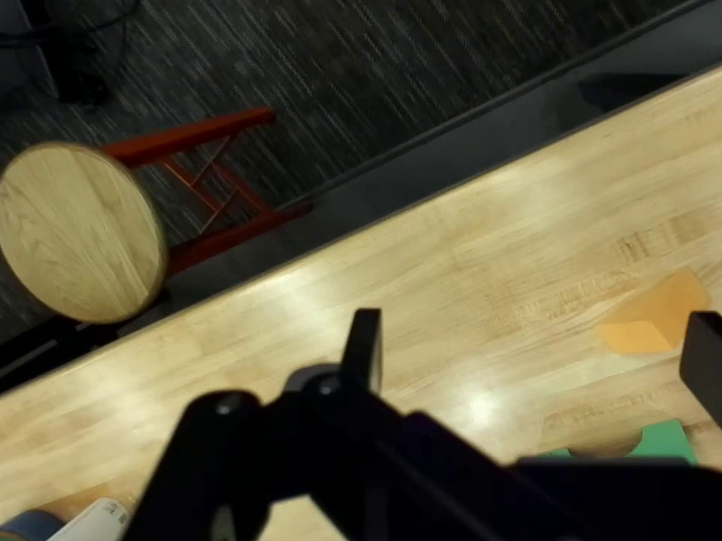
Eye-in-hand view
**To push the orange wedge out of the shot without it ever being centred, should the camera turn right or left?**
left

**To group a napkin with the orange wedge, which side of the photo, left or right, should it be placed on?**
right

